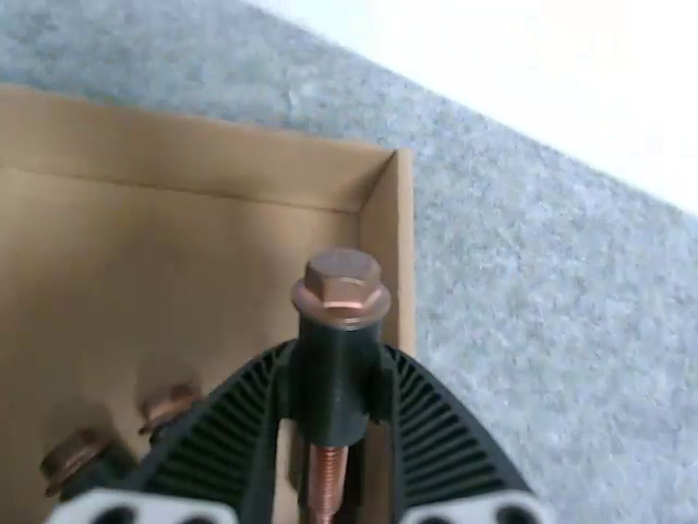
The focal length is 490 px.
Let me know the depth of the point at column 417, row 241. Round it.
9 in

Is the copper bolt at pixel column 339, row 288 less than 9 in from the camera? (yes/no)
yes

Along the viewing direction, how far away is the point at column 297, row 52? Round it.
9 in

